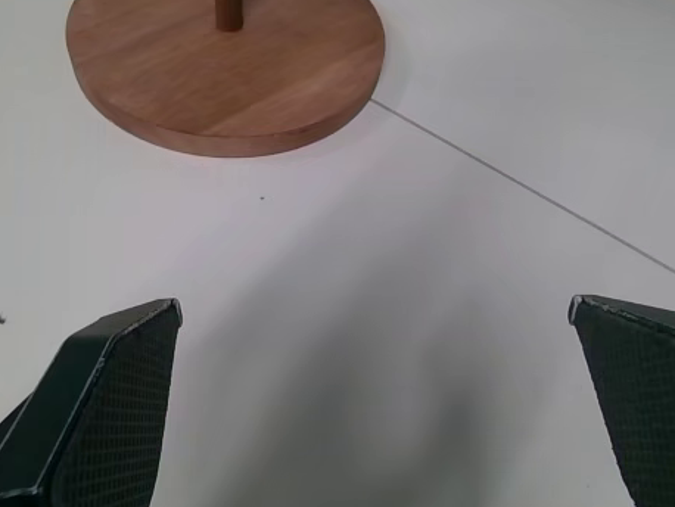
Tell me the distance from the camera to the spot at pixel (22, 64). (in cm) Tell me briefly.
The spot at pixel (22, 64) sits about 23.3 cm away.

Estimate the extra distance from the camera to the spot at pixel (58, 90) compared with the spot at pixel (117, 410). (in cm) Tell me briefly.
Just about 15.8 cm.

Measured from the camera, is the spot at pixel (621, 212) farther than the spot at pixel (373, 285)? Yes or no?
yes

